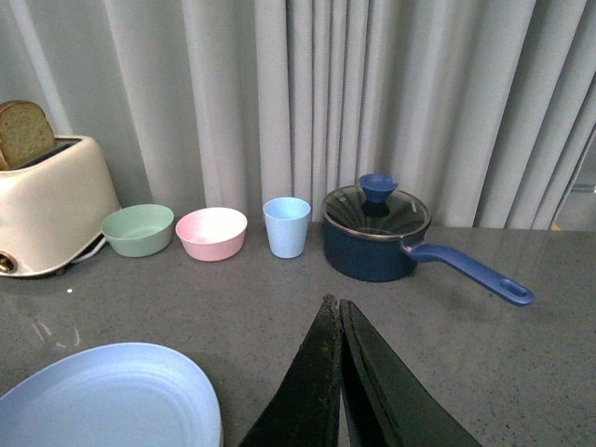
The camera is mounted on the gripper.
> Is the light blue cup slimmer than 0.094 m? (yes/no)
Yes.
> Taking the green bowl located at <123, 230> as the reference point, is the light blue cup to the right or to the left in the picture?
Right.
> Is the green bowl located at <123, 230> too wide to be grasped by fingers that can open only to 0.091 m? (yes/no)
Yes.
